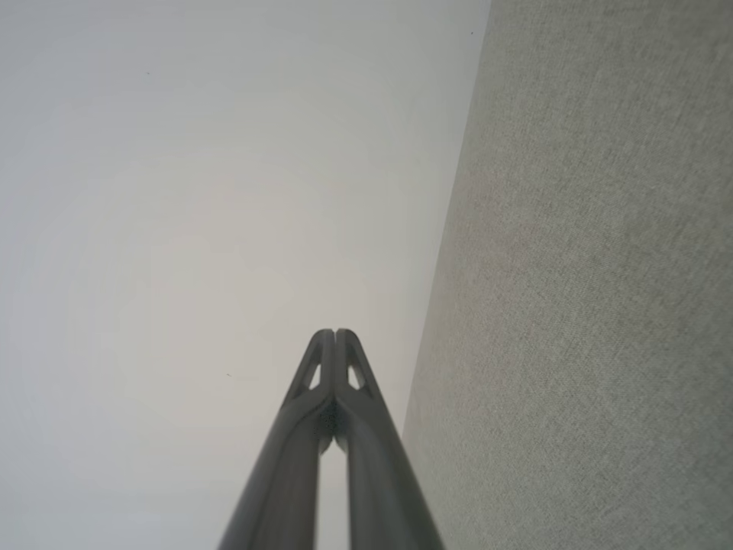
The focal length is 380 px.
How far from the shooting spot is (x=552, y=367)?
0.668ft

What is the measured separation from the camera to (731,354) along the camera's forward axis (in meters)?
0.120

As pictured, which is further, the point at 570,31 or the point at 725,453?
the point at 570,31

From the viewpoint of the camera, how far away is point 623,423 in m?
0.160

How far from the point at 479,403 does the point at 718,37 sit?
0.808ft

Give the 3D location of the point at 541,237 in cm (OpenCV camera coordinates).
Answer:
(9.5, -2.0, 21.3)

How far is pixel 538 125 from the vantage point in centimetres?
21.9

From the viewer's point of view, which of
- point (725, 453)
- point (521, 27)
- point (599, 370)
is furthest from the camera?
point (521, 27)

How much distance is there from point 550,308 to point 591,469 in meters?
0.076

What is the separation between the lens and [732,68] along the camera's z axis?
11.7 cm

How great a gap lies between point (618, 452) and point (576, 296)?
0.223 ft

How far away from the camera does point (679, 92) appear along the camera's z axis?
134mm

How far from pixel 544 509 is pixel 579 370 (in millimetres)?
88

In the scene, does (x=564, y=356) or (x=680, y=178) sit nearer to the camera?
(x=680, y=178)

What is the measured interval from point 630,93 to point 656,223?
2.14 inches

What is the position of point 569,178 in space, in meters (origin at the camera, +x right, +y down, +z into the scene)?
(0.099, -0.047, 0.191)

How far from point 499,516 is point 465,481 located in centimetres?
6.2

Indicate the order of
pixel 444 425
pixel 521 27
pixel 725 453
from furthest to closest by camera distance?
pixel 444 425, pixel 521 27, pixel 725 453

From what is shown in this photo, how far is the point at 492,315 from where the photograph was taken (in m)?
0.271

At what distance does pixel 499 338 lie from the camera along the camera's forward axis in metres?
0.261

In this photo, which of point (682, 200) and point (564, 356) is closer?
point (682, 200)

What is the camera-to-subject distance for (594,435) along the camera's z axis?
0.175 meters

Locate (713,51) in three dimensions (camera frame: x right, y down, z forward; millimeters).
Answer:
(111, -71, 122)
